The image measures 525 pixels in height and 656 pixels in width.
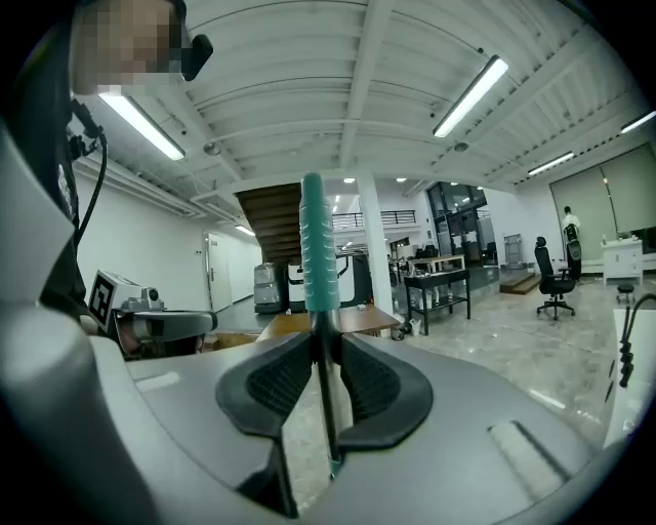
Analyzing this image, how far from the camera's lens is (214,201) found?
2679 mm

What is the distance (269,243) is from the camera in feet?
12.346

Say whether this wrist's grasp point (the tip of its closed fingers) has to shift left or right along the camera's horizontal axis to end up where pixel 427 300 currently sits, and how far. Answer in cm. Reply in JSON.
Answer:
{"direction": "right", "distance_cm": 147.4}

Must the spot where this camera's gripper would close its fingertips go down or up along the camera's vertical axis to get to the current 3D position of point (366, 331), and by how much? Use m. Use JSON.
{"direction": "down", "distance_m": 0.454}

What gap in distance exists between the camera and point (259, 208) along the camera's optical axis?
3.003 metres

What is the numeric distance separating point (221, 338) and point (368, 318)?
7.609 feet

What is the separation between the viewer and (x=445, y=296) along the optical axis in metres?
2.183

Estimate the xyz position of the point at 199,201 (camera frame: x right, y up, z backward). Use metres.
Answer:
(-2.412, 1.012, -2.324)

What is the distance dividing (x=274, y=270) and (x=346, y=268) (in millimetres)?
1551

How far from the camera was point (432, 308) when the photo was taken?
6.561 feet

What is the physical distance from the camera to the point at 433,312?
8.473ft

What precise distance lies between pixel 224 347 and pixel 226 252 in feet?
9.456

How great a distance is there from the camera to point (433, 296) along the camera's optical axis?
2147mm

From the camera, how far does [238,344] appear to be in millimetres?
2010

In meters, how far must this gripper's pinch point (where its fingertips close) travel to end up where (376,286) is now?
2.231

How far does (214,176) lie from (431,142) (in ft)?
11.700

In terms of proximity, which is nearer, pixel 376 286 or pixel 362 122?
pixel 362 122

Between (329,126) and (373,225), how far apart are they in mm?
1472

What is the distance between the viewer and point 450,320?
209.2cm

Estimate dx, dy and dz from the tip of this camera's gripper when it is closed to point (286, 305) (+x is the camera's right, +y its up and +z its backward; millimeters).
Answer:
(-919, -1044, -3174)

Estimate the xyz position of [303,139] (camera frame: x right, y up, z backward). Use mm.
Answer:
(-327, 1554, -1791)

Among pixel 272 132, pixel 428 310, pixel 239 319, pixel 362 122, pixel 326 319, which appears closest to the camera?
pixel 326 319

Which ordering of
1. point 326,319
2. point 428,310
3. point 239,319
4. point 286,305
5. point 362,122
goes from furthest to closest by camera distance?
point 286,305
point 239,319
point 428,310
point 362,122
point 326,319

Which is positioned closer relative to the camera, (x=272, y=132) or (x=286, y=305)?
(x=272, y=132)

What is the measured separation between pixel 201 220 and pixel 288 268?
252.2 centimetres

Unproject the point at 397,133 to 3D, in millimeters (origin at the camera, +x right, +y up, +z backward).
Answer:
(962, 1702, -1733)

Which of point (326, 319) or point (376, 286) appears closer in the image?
point (326, 319)
